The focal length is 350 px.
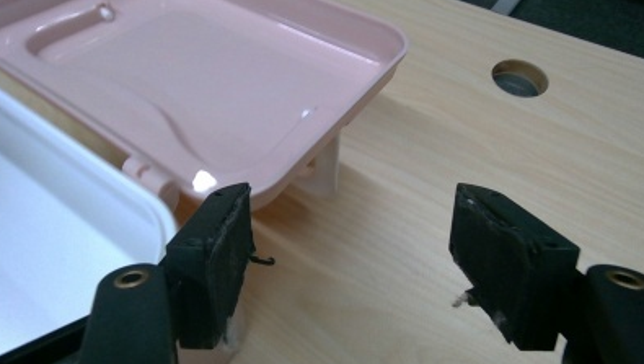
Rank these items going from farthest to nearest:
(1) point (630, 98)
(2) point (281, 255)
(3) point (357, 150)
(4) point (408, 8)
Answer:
(4) point (408, 8), (1) point (630, 98), (3) point (357, 150), (2) point (281, 255)

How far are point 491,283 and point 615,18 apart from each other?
1.761 m

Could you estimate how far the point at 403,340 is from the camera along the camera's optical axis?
21.2cm

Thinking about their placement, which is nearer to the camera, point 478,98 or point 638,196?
point 638,196

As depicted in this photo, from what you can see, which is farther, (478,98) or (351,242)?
(478,98)

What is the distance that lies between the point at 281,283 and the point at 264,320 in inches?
0.99

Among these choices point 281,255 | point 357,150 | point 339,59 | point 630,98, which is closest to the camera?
point 339,59

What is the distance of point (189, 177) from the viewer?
0.528ft

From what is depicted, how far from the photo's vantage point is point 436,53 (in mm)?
342

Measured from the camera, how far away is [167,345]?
51 millimetres

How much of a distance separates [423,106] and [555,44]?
0.525 ft

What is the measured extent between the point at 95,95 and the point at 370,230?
18.6 cm

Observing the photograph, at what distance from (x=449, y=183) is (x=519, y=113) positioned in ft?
0.326

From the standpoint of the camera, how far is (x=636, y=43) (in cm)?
126.2

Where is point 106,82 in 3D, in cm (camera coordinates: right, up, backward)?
(-12.3, 5.7, -20.1)

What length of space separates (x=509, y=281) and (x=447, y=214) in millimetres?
187

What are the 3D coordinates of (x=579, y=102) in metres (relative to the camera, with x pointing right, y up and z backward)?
(0.223, 0.069, -0.306)

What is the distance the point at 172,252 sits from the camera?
0.067m

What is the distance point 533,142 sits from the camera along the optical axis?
284 mm

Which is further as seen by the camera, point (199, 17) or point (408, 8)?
point (408, 8)

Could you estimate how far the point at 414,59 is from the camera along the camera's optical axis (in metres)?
0.338

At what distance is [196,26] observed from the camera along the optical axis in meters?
0.236

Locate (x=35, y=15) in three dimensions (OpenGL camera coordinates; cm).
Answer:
(-17.4, 10.1, -21.4)
